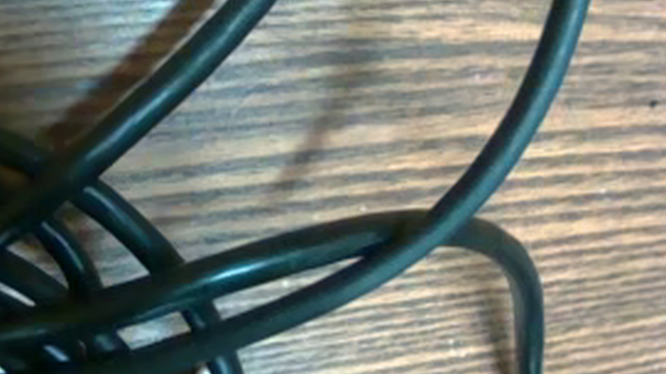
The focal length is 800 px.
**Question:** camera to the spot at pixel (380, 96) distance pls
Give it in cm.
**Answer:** 13.8 centimeters

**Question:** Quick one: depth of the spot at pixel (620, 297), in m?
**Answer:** 0.171 meters

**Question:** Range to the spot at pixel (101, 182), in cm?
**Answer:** 11.3 centimeters

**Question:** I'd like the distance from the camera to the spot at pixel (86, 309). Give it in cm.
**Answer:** 9.6 centimeters

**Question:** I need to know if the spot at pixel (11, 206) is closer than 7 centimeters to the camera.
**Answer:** No

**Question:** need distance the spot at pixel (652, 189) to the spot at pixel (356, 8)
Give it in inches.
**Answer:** 2.9 inches

